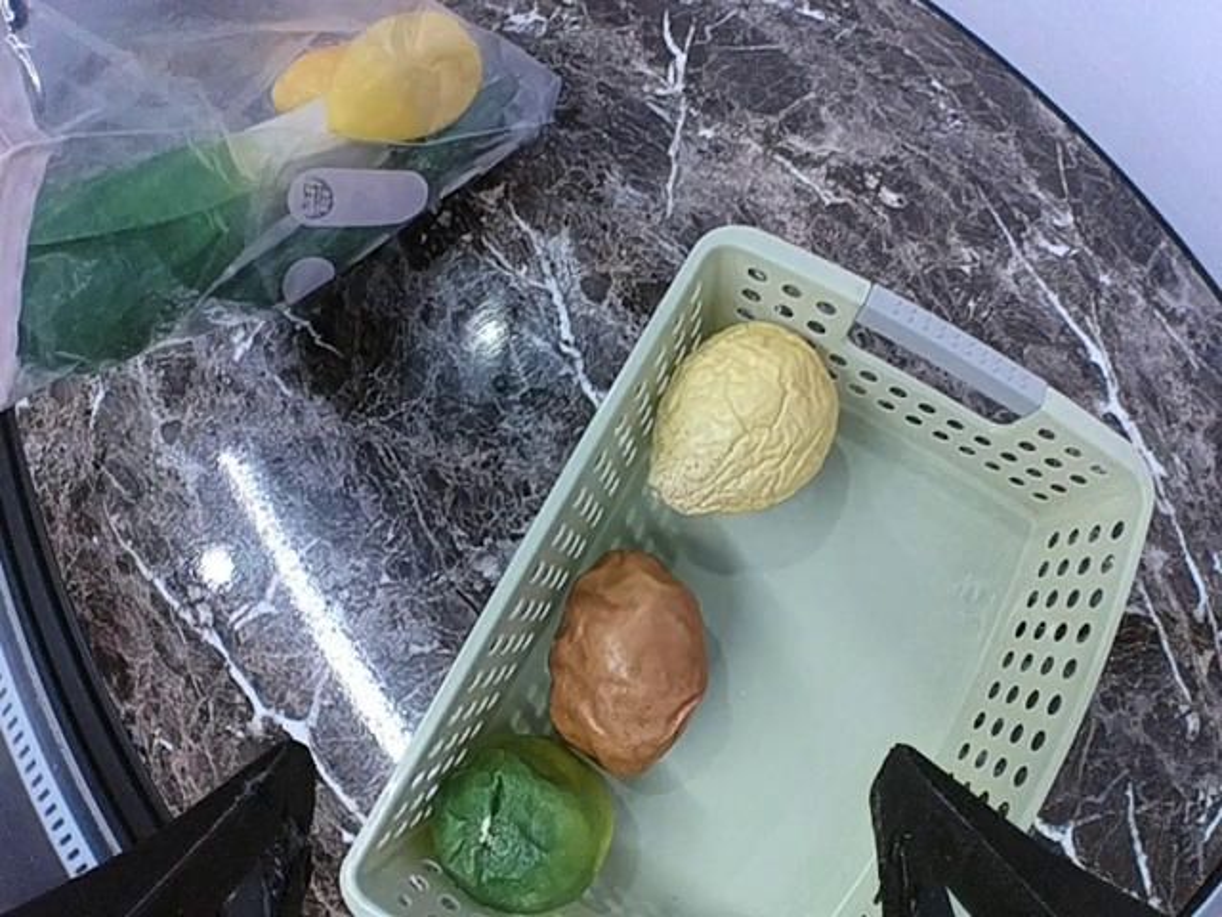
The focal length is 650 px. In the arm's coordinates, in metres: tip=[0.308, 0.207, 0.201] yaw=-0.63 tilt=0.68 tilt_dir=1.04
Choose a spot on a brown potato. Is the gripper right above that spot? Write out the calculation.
Brown potato: at (631, 658)
Where the gripper would land: (625, 693)
Offset right in the image: about 0.002 m
Offset up in the image: about 0.013 m
Image right, in the arm's axes = (cos(yaw), sin(yaw)) = (cos(-0.63), sin(-0.63)) = (0.808, -0.589)
Image up, in the arm's axes = (-sin(yaw), cos(yaw)) = (0.589, 0.808)
Move = offset right * image right + offset up * image up = 0.002 * (0.808, -0.589) + 0.013 * (0.589, 0.808) = (0.009, 0.009) m
New position = tip + move = (0.308, 0.207) + (0.009, 0.009) = (0.317, 0.216) m
Length of the move = sqrt(0.009^2 + 0.009^2) = 0.013 m
Lined up (within 0.02 m)? 0.013 < 0.02, so yes
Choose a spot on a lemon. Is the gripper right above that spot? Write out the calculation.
Lemon: at (409, 75)
Where the gripper would land: (625, 693)
Offset right in the image: about -0.093 m
Offset up in the image: about 0.262 m
Image right, in the arm's axes = (cos(yaw), sin(yaw)) = (cos(-0.63), sin(-0.63)) = (0.808, -0.589)
Image up, in the arm's axes = (-sin(yaw), cos(yaw)) = (0.589, 0.808)
Move = offset right * image right + offset up * image up = -0.093 * (0.808, -0.589) + 0.262 * (0.589, 0.808) = (0.079, 0.266) m
New position = tip + move = (0.308, 0.207) + (0.079, 0.266) = (0.387, 0.473) m
Length of the move = sqrt(0.079^2 + 0.266^2) = 0.277 m
Lined up (within 0.02 m)? 0.277 >= 0.02, so no
